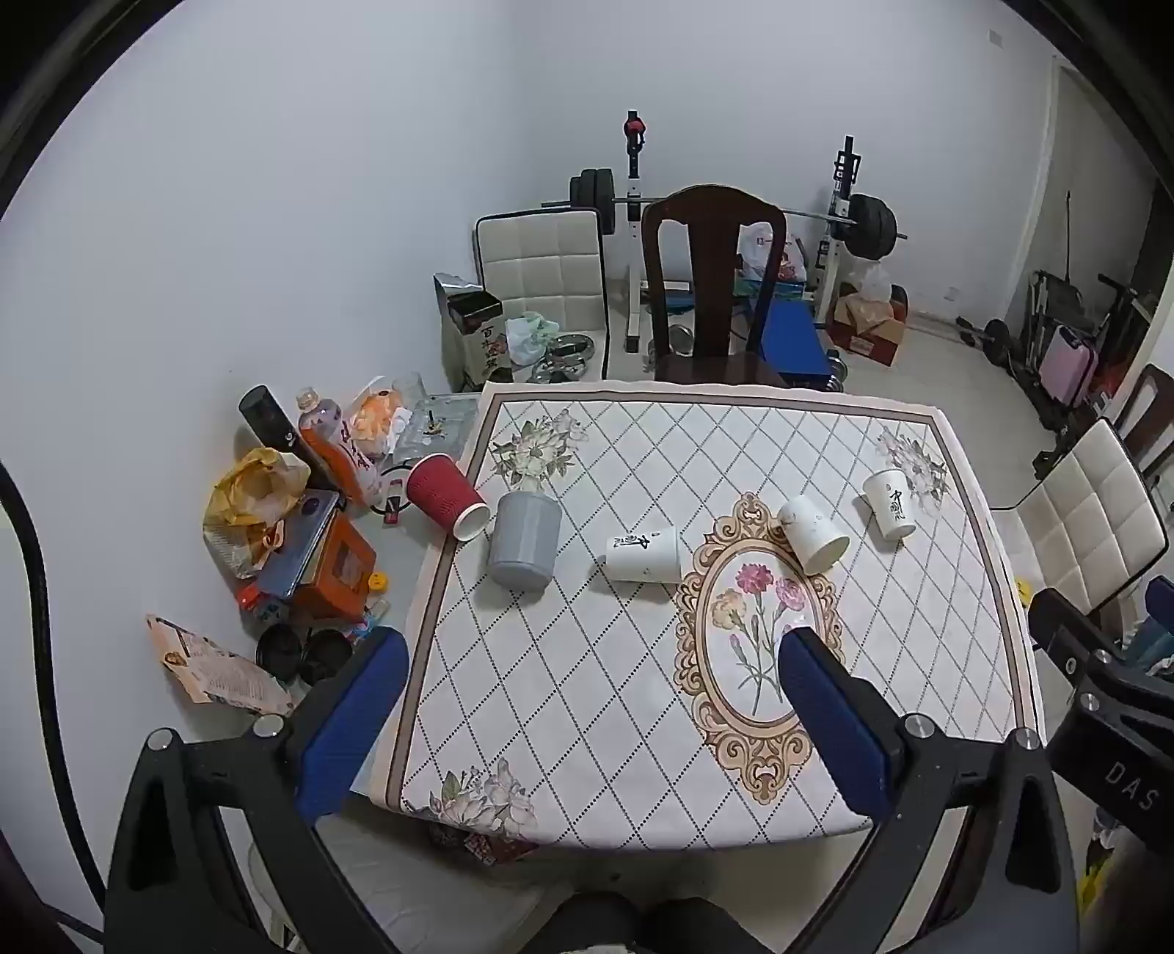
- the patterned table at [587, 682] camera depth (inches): 18.3
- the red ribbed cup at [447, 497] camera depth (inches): 21.9
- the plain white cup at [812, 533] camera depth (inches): 19.1
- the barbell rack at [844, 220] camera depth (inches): 57.7
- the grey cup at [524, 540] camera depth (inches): 19.7
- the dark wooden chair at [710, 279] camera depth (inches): 44.1
